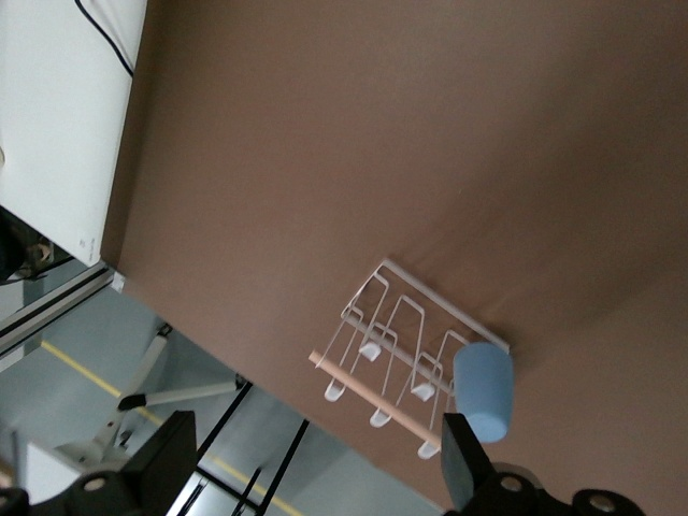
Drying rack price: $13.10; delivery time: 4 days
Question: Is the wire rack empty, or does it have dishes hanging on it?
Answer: Empty

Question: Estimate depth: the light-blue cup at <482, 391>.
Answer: Around 0.513 meters.

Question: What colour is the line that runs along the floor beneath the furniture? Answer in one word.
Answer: Yellow

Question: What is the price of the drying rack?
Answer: $13.10

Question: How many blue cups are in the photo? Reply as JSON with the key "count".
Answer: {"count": 1}

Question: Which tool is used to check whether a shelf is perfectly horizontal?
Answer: A spirit level

